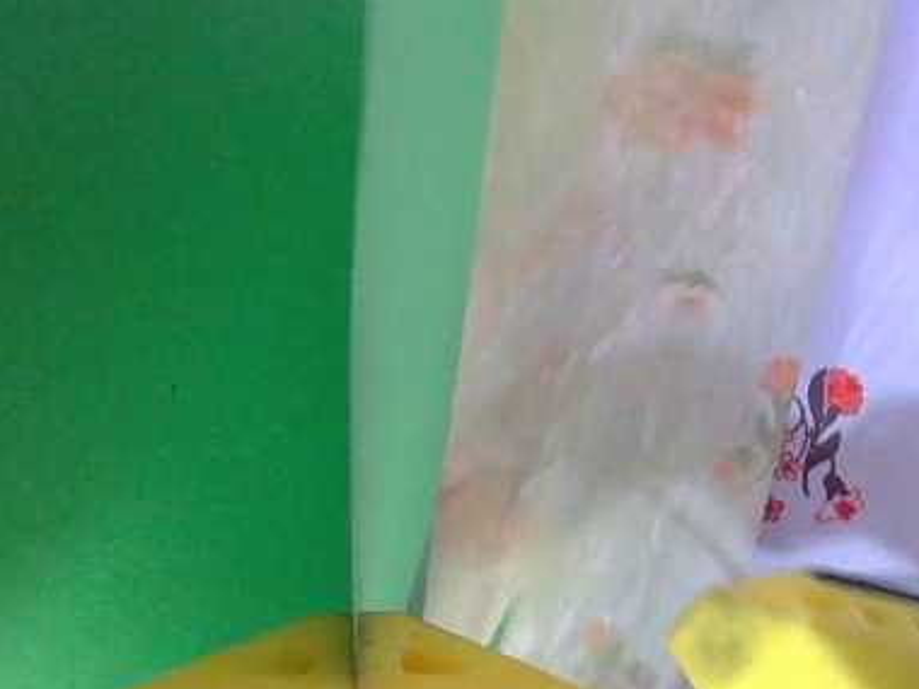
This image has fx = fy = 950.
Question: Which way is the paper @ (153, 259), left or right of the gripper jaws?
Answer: left

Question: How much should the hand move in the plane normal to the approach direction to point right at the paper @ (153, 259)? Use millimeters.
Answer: 23 left; 25 up

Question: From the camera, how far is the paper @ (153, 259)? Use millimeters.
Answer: 106

